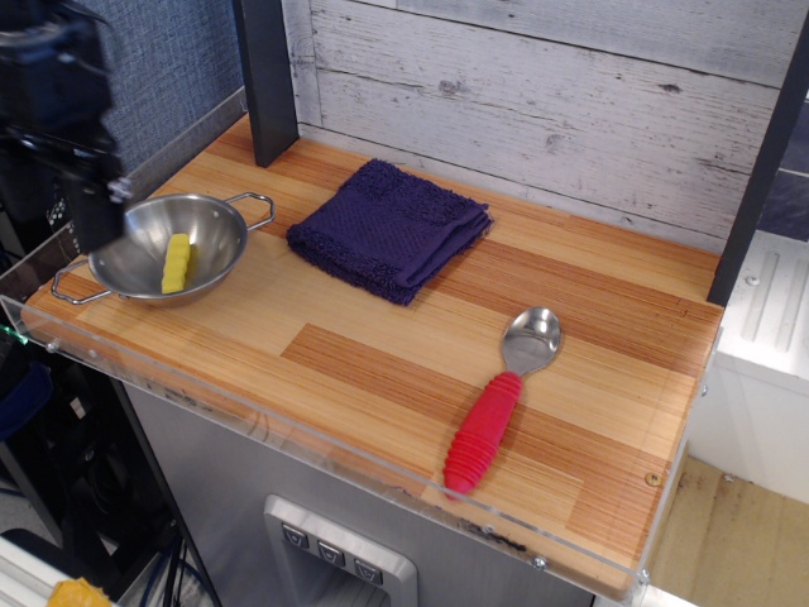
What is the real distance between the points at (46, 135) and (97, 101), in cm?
3.6
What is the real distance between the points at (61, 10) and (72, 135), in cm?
6.2
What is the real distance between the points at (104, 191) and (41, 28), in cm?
7.6
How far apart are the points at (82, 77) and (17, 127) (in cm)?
3.9
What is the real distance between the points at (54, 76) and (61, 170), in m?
0.05
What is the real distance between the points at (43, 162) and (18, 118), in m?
0.03
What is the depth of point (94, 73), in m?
0.38
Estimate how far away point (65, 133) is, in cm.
36.3
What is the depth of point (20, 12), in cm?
33.7
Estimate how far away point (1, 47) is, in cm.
33.7
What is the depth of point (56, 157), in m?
0.38
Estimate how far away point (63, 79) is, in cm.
36.7
